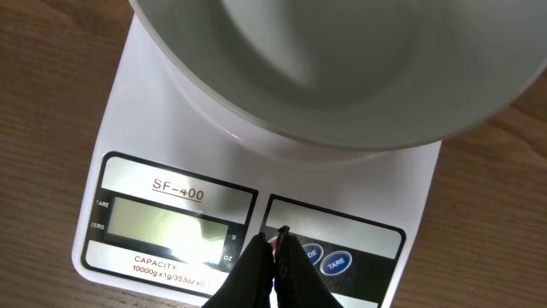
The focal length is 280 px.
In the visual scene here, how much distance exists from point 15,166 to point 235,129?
0.11 metres

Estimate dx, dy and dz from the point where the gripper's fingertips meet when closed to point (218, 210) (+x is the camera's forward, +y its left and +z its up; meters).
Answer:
(0.029, 0.025, 0.009)

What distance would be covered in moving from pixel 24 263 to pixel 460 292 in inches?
9.03

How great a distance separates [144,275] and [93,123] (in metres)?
0.08

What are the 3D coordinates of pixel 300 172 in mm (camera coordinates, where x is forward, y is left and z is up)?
(125, -11, -8)

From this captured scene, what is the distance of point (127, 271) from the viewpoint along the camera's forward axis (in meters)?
0.12

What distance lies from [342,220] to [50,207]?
0.14 m

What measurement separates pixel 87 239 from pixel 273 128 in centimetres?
11.1

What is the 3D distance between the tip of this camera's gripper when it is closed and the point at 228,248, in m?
0.04

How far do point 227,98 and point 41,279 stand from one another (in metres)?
0.15

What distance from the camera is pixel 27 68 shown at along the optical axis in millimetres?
134

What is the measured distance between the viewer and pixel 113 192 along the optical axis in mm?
120

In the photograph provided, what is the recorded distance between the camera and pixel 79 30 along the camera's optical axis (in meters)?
0.14

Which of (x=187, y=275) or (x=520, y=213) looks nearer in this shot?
(x=187, y=275)

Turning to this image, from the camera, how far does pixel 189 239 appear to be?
12.5 cm

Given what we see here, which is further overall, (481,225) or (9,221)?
(481,225)

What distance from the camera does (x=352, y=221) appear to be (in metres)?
0.13

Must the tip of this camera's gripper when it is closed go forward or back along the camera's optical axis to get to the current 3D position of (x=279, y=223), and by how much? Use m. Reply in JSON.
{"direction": "forward", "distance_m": 0.031}

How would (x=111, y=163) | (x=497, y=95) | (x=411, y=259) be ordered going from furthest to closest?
(x=411, y=259) → (x=111, y=163) → (x=497, y=95)

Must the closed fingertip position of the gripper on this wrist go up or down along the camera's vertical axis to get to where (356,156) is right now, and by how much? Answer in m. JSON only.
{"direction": "up", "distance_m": 0.033}

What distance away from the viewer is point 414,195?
0.13m

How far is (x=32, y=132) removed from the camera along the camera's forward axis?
0.13 metres

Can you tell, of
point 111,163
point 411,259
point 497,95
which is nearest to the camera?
point 497,95

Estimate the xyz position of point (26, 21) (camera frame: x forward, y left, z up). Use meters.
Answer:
(0.134, 0.121, 0.065)

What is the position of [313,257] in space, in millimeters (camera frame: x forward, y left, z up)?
(130, -18, -48)

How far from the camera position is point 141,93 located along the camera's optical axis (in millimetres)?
118

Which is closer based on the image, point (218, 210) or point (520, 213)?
point (218, 210)
